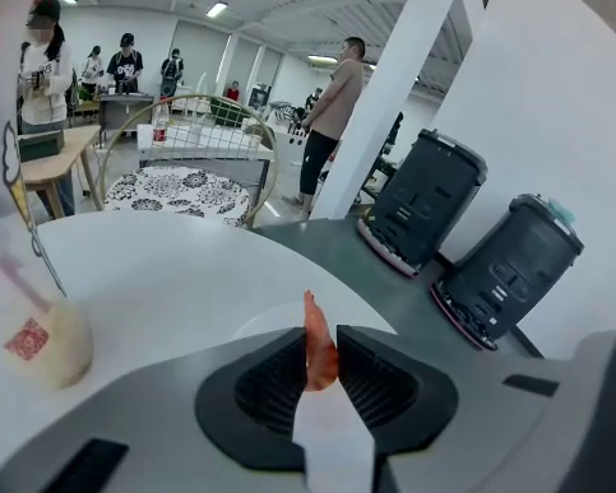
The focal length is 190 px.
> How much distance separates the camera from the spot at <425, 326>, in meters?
~1.090 m
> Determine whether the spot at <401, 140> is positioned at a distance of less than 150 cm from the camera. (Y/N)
N
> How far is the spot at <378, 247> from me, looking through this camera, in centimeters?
~149.9 cm
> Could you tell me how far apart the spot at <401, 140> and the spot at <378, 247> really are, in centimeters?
~349.5 cm
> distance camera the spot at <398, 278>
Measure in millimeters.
~1378 mm
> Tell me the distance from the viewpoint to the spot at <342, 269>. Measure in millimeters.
~1249 mm
